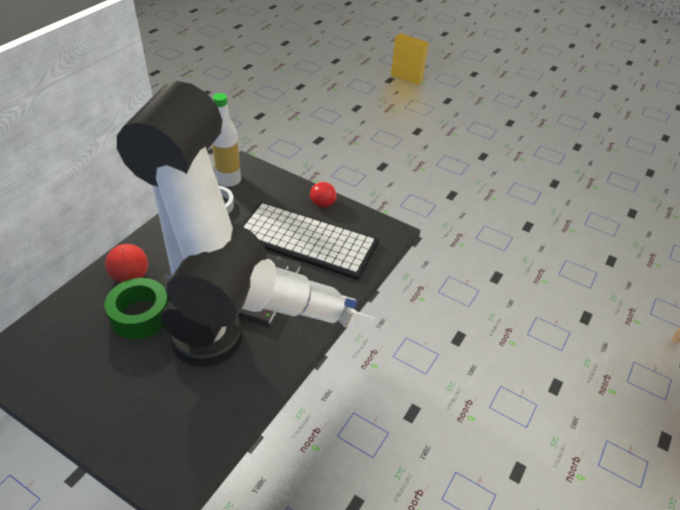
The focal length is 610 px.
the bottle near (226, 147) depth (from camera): 1.42 meters
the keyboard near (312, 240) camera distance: 1.35 meters
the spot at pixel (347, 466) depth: 1.65 meters
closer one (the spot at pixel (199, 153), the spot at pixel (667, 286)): The spot at pixel (199, 153)
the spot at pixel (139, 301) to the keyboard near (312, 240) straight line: 0.39 meters
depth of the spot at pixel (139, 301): 1.23 meters
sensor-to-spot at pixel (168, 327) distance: 1.08 meters
